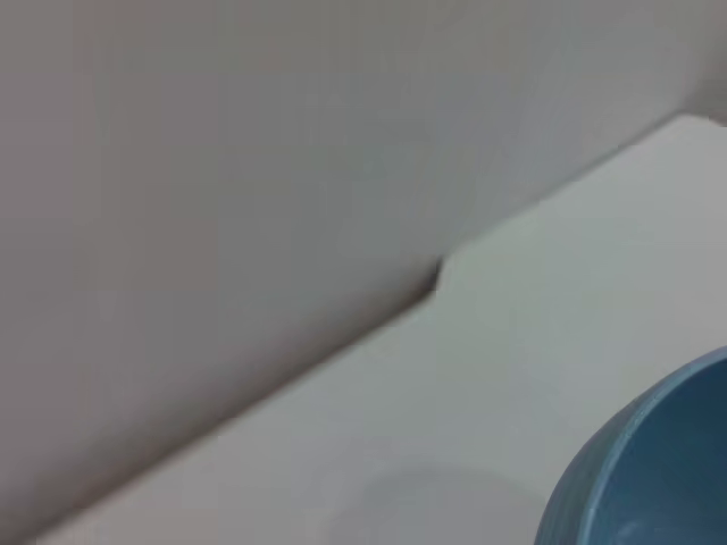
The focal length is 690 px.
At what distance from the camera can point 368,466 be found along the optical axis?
0.38 m

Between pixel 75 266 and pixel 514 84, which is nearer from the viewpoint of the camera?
pixel 75 266

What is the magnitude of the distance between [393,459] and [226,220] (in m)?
0.17

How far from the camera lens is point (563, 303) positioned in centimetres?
49.3

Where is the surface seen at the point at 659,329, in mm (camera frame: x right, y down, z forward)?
(209, 37, 481)

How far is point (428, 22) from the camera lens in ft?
1.06

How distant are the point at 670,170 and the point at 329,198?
16.85 inches

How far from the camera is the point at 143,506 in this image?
1.177ft

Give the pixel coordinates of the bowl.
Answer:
(653, 471)

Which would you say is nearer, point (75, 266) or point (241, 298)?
point (75, 266)

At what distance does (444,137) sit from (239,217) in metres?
0.14

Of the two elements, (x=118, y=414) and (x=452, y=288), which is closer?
(x=118, y=414)

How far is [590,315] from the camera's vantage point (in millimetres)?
486

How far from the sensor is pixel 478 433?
1.330 ft

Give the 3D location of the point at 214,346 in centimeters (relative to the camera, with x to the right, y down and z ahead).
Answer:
(-7.4, 3.7, 36.3)

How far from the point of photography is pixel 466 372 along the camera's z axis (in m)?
0.44

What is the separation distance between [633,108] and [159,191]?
47.4cm

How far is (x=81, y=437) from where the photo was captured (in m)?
0.33
